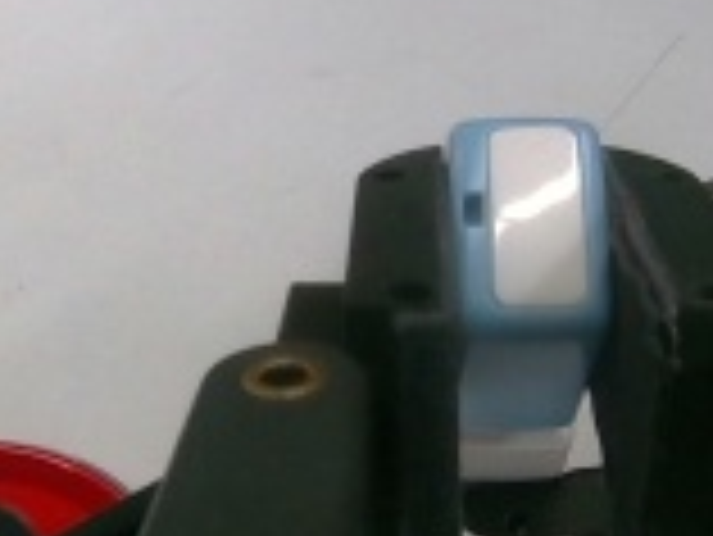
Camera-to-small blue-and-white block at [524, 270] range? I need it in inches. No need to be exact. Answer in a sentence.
The distance from the camera to the small blue-and-white block at [524, 270] is 4 inches.
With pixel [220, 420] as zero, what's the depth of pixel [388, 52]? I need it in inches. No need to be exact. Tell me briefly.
Depth-wise, pixel [388, 52] exceeds pixel [220, 420] by 11 inches.
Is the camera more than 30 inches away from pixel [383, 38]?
Nope.
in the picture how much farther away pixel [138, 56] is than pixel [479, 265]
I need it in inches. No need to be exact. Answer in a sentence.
The additional distance from the camera to pixel [138, 56], beyond pixel [479, 265], is 8 inches.
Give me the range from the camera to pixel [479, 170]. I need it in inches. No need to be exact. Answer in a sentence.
As far as I can tell, pixel [479, 170] is 4 inches from the camera.
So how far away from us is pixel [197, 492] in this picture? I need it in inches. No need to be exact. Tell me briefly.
The camera is separated from pixel [197, 492] by 3 inches.
